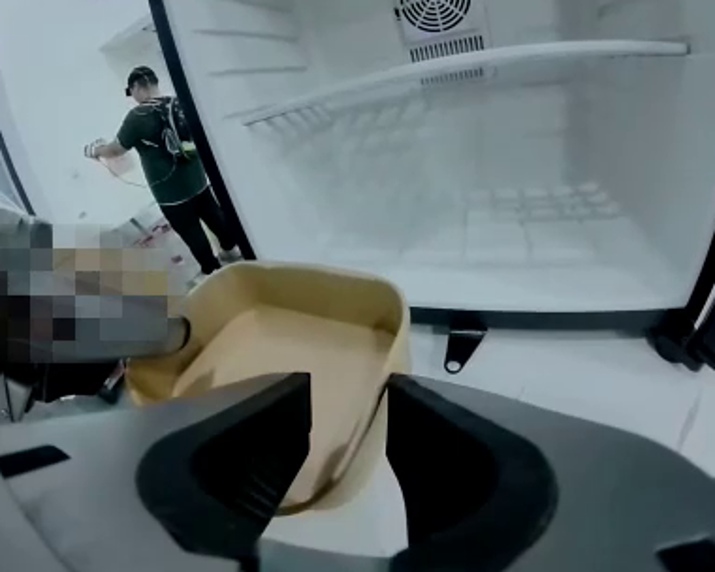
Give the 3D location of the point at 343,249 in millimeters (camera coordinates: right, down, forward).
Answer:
(-16, -42, 327)

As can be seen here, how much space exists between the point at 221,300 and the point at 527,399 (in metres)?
0.239

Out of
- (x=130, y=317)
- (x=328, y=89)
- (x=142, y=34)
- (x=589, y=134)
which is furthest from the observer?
(x=142, y=34)

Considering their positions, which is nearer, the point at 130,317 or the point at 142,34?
the point at 130,317

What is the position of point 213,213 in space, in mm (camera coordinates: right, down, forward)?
(-1118, -539, 2004)

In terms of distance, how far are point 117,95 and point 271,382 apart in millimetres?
3628

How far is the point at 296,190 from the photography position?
0.311 meters

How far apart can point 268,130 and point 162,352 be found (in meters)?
0.229

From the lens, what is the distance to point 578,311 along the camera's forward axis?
18.8 centimetres

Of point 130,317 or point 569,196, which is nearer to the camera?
point 130,317

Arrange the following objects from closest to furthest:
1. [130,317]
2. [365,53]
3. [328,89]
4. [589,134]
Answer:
[130,317] < [328,89] < [589,134] < [365,53]

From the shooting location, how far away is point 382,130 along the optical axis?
34.4 cm

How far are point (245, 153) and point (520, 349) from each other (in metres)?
0.305

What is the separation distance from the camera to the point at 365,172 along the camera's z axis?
15.22 inches

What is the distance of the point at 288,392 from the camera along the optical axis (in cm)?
10.1

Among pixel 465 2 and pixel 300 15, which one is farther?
pixel 300 15

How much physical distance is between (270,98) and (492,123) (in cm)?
26.3

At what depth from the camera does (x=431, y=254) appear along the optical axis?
0.911 ft

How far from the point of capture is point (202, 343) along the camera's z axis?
0.604 ft

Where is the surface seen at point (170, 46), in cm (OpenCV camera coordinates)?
(-15.6, -19.3, 15.7)

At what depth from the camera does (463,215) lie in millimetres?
317

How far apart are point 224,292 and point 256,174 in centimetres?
12.9

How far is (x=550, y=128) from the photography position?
0.889 ft
